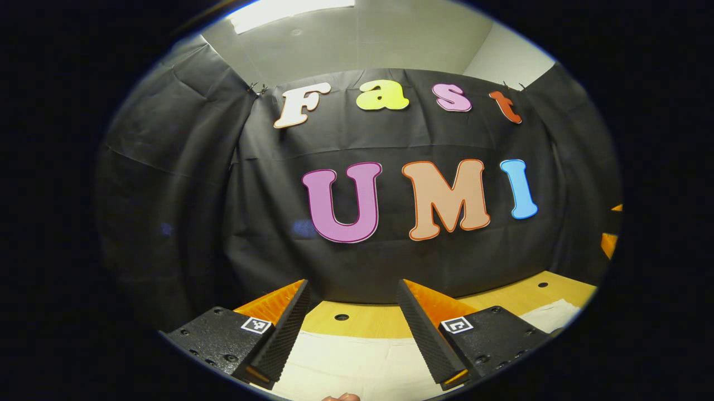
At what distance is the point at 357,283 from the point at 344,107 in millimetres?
825

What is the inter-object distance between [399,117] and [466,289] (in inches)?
33.12

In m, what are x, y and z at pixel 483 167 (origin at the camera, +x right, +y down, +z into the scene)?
(0.494, -0.162, 0.558)

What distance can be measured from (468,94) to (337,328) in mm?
1260

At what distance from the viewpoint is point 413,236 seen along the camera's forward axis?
59.5cm

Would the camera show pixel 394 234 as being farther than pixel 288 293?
Yes

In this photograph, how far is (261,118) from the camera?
72.7cm

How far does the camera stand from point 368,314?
0.551 meters

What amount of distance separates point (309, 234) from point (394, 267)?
353mm

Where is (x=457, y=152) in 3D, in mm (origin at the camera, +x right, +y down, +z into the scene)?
(382, -223, 578)

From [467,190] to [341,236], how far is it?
0.508 meters

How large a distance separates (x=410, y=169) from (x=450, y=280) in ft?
1.668

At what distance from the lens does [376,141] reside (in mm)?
632

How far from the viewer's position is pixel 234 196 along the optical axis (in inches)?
27.43

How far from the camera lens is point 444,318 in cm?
7.3

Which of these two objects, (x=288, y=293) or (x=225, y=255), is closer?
(x=288, y=293)

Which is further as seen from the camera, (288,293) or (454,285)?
(454,285)

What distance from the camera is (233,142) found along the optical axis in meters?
0.710

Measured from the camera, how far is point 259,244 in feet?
2.242

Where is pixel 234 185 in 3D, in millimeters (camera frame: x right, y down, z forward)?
(-586, -101, 703)

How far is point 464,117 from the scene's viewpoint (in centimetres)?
57.9
